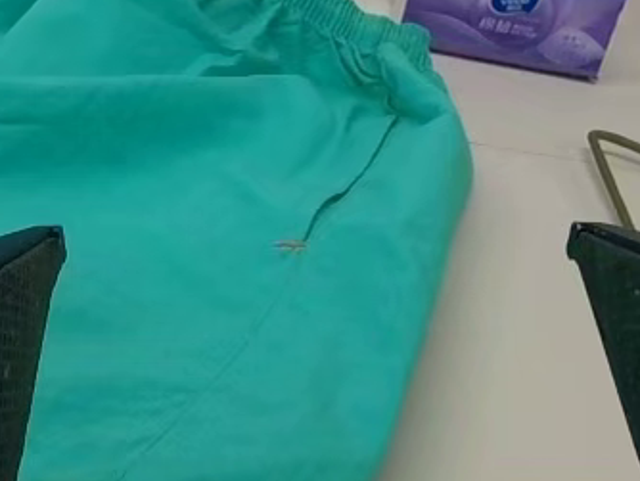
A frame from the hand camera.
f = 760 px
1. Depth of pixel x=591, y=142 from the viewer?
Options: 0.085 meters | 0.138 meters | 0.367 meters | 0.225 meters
0.367 meters
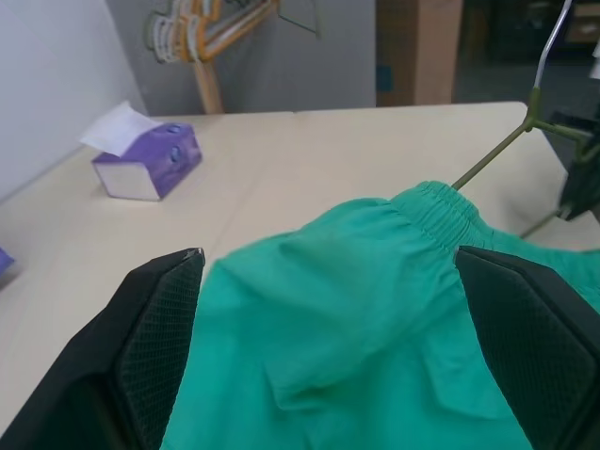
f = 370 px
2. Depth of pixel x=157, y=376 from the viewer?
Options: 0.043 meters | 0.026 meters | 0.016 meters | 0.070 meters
0.070 meters
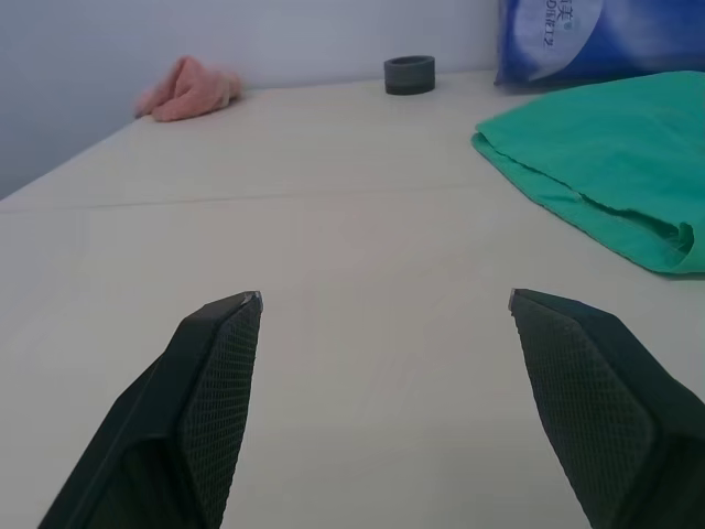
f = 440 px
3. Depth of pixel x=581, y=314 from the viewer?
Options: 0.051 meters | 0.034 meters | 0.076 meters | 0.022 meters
0.076 meters
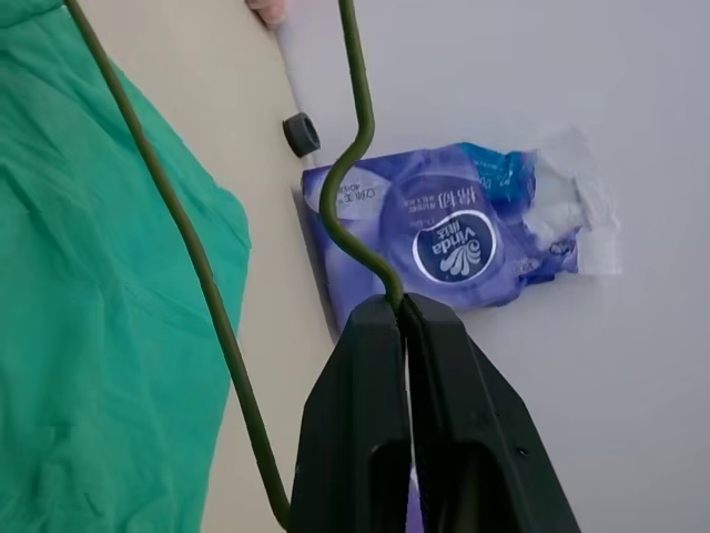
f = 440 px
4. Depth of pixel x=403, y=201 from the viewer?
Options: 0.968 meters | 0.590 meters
0.590 meters
